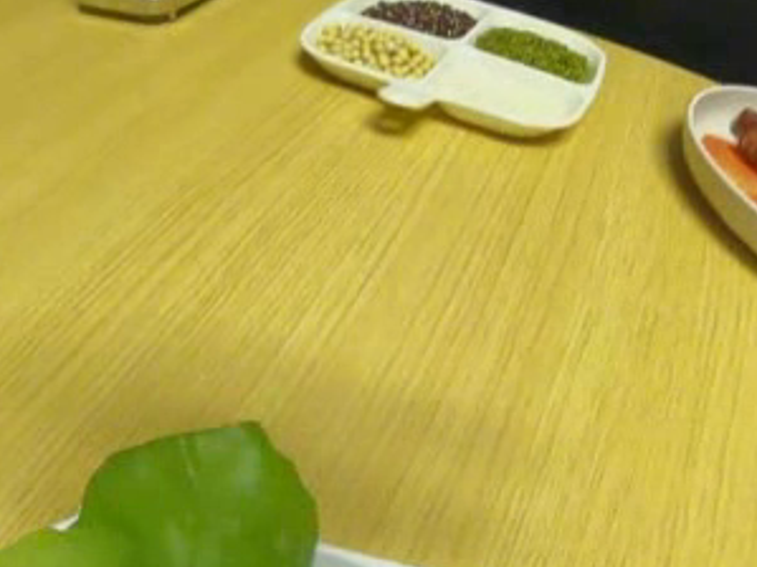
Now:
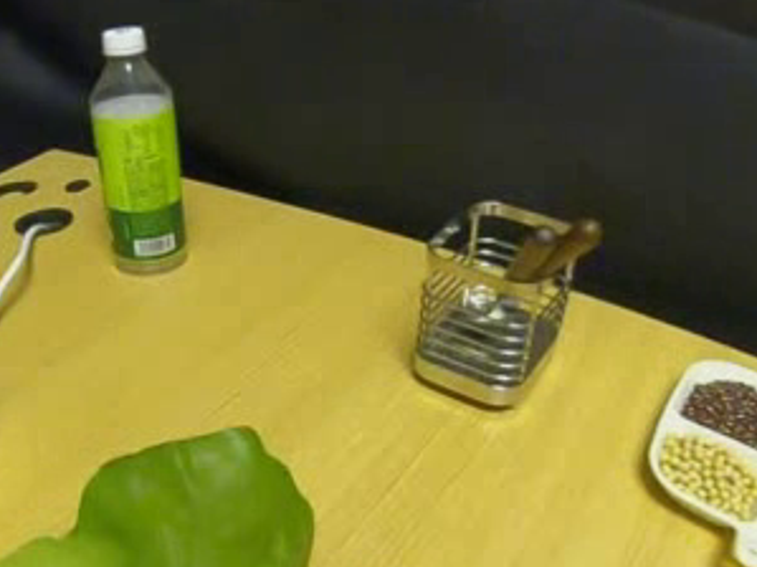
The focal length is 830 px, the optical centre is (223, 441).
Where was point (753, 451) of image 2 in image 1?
[430, 37]
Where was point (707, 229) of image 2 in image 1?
out of view
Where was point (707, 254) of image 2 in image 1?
out of view
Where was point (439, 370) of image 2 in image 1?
out of view
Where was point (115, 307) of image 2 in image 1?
out of view
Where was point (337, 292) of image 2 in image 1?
out of view
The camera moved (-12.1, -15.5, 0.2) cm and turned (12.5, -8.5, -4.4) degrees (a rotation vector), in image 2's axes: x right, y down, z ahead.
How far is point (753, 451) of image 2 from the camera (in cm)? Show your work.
In image 1: (430, 37)
Lens distortion: too large to triangulate
Depth by eye: about 40.5 cm
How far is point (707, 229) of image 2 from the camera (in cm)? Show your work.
In image 1: out of view, so can't triangulate
Depth by eye: about 53.3 cm
